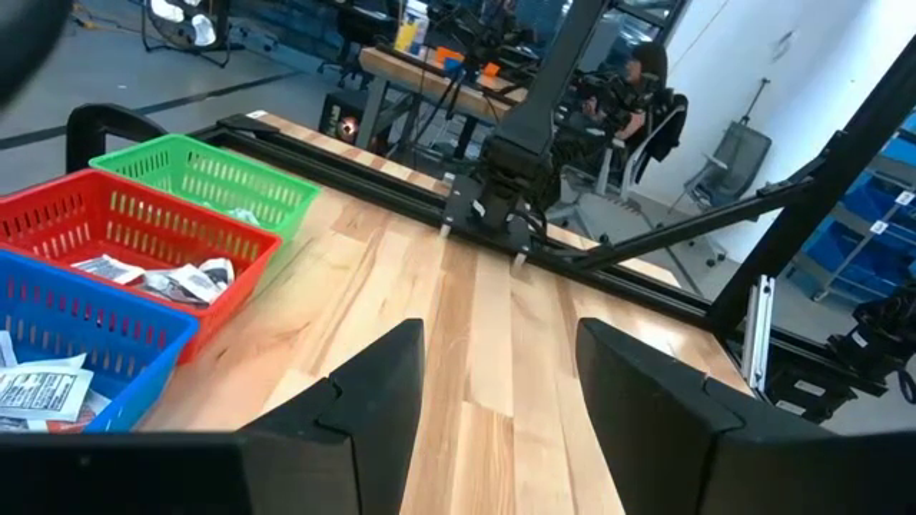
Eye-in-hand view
forward end effector travel left to the blue bin located at column 67, row 316 (mm) = 138
the blue bin located at column 67, row 316 left/right of gripper = left
